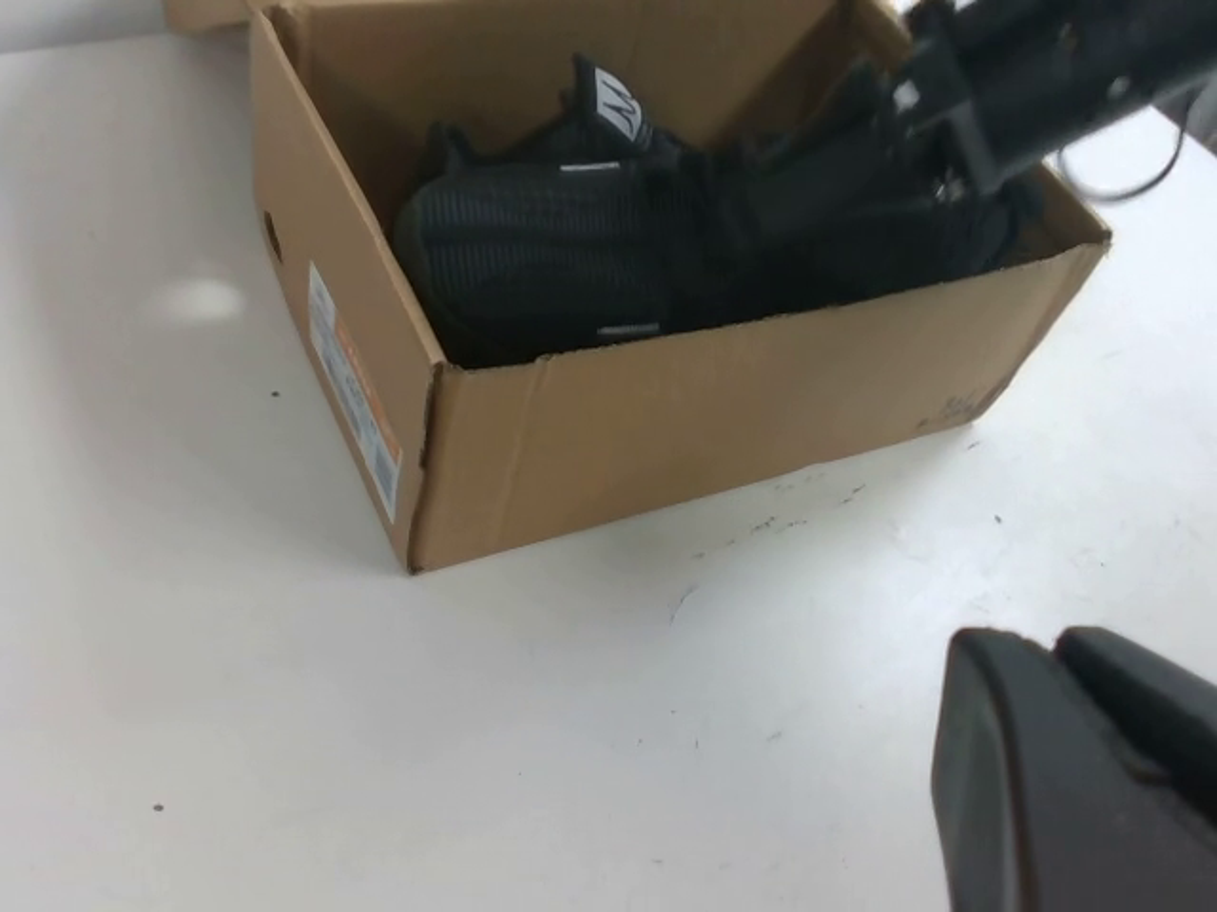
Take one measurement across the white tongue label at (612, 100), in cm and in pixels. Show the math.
Physical size ≈ 2.8 cm
Edge pixels: (596, 84), (640, 128)
Apparent size = √((640 − 596)² + (128 − 84)²) = 62 px
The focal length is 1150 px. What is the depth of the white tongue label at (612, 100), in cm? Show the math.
Depth = focal length × physical size ÷ apparent size = 1150 × 2.8 ÷ 62 = 51.9 cm
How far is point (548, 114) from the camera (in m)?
0.585
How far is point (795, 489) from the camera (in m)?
0.550
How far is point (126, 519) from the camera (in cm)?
46.1
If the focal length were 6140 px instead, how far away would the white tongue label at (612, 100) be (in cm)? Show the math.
Depth = focal length × physical size ÷ apparent size = 6140 × 2.8 ÷ 62 = 277.3 cm
